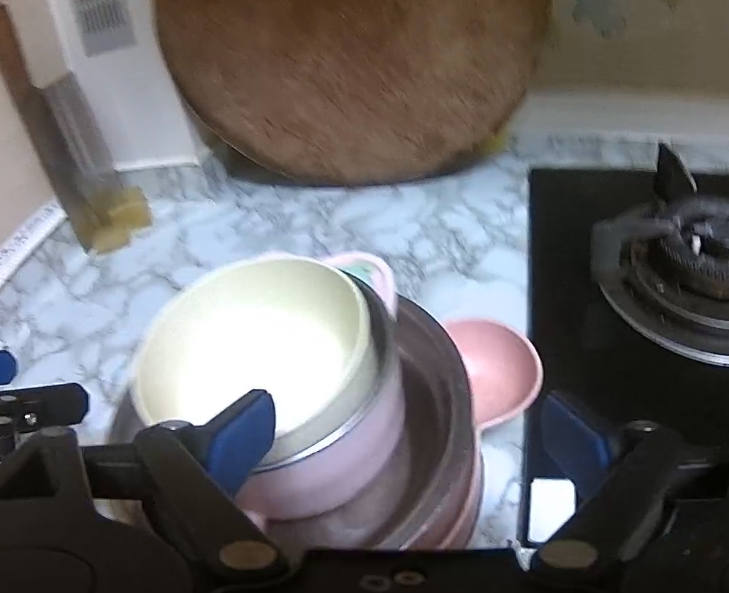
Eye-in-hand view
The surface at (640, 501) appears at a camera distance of 67 mm.
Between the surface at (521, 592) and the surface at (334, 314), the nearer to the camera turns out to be the surface at (521, 592).
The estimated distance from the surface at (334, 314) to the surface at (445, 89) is 314 mm.
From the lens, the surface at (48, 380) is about 423 mm away.
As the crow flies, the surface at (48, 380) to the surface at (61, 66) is 361 mm.
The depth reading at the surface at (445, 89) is 480 mm.
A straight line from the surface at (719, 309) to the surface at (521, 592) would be 363 mm long.
